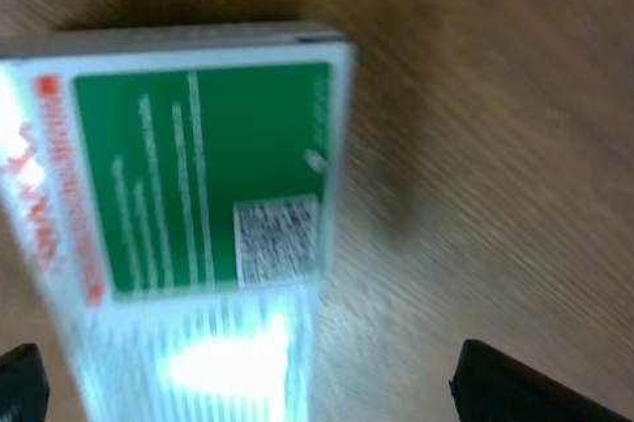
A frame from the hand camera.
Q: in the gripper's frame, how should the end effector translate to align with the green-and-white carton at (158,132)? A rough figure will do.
left by 1 cm, up by 6 cm
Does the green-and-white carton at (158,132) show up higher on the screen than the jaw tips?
yes
